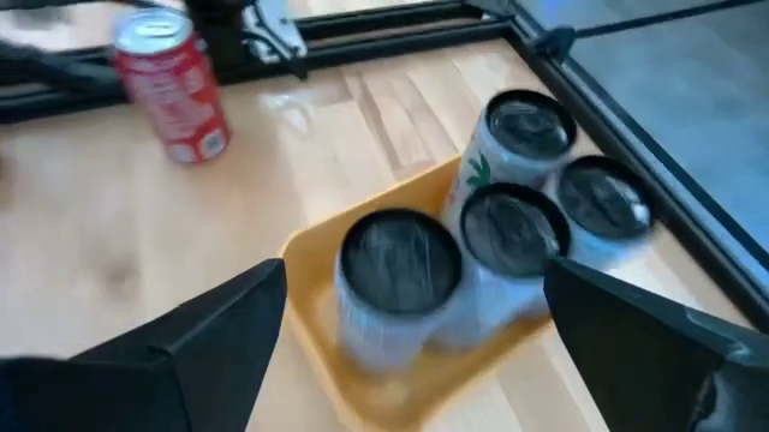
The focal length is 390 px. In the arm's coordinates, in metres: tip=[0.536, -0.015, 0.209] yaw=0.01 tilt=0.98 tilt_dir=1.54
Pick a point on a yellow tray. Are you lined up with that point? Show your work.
Yellow tray: at (388, 403)
Spot straight below the gripper: (381, 407)
Offset right in the picture ~ 0.005 m
Offset up in the picture ~ 0.002 m
Picture right, in the arm's axes = (cos(yaw), sin(yaw)) = (cos(0.01), sin(0.01)) = (1.000, 0.010)
Picture up, in the arm's axes = (-sin(yaw), cos(yaw)) = (-0.010, 1.000)
Move = offset right * picture right + offset up * picture up = 0.005 * (1.000, 0.010) + 0.002 * (-0.010, 1.000) = (0.005, 0.002) m
Target = tip + move = (0.536, -0.015) + (0.005, 0.002) = (0.541, -0.013) m
Length of the move = sqrt(0.005**2 + 0.002**2) = 0.005 m
Lined up (within 0.02 m)? 0.005 < 0.02, so yes
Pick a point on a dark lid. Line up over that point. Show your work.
Dark lid: at (401, 258)
Spot straight below the gripper: (381, 407)
Offset right in the picture ~ 0.000 m
Offset up in the picture ~ 0.038 m
Picture right, in the arm's axes = (cos(yaw), sin(yaw)) = (cos(0.01), sin(0.01)) = (1.000, 0.010)
Picture up, in the arm's axes = (-sin(yaw), cos(yaw)) = (-0.010, 1.000)
Move = offset right * picture right + offset up * picture up = 0.000 * (1.000, 0.010) + 0.038 * (-0.010, 1.000) = (0.000, 0.038) m
Target = tip + move = (0.536, -0.015) + (0.000, 0.038) = (0.536, 0.023) m
Length of the move = sqrt(0.000**2 + 0.038**2) = 0.038 m
Lined up already (within 0.02 m)? 0.038 >= 0.02, so no
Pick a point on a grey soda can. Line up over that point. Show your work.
Grey soda can: at (602, 196)
Spot straight below the gripper: (381, 407)
Offset right in the picture ~ 0.110 m
Offset up in the picture ~ 0.080 m
Picture right, in the arm's axes = (cos(yaw), sin(yaw)) = (cos(0.01), sin(0.01)) = (1.000, 0.010)
Picture up, in the arm's axes = (-sin(yaw), cos(yaw)) = (-0.010, 1.000)
Move = offset right * picture right + offset up * picture up = 0.110 * (1.000, 0.010) + 0.080 * (-0.010, 1.000) = (0.109, 0.081) m
Target = tip + move = (0.536, -0.015) + (0.109, 0.081) = (0.645, 0.066) m
Length of the move = sqrt(0.109**2 + 0.081**2) = 0.136 m
Lined up already (within 0.02 m)? 0.136 >= 0.02, so no
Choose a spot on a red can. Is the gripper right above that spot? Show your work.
Red can: at (161, 61)
Spot straight below the gripper: (381, 407)
Offset right in the picture ~ -0.169 m
Offset up in the picture ~ 0.207 m
Picture right, in the arm's axes = (cos(yaw), sin(yaw)) = (cos(0.01), sin(0.01)) = (1.000, 0.010)
Picture up, in the arm's axes = (-sin(yaw), cos(yaw)) = (-0.010, 1.000)
Move = offset right * picture right + offset up * picture up = -0.169 * (1.000, 0.010) + 0.207 * (-0.010, 1.000) = (-0.171, 0.205) m
Target = tip + move = (0.536, -0.015) + (-0.171, 0.205) = (0.365, 0.190) m
Length of the move = sqrt((-0.171)**2 + 0.205**2) = 0.267 m
Lined up (within 0.02 m)? 0.267 >= 0.02, so no
